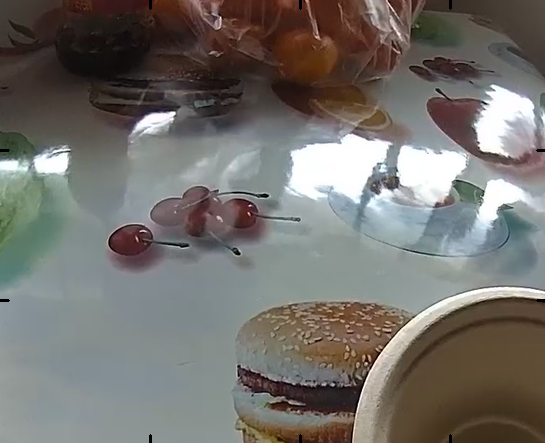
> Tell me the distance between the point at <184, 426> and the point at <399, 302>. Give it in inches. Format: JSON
{"value_in": 4.3}
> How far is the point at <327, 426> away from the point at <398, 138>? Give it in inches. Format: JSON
{"value_in": 7.9}
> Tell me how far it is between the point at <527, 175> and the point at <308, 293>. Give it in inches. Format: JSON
{"value_in": 8.0}
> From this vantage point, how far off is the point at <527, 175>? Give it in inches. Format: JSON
{"value_in": 12.5}
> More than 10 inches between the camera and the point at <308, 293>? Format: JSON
{"value": false}
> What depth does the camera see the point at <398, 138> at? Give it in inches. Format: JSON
{"value_in": 12.2}
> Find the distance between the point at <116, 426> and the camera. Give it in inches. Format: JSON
{"value_in": 6.1}
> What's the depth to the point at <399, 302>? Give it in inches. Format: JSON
{"value_in": 8.5}
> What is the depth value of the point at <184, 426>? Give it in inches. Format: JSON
{"value_in": 6.3}
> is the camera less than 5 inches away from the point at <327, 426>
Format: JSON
{"value": false}
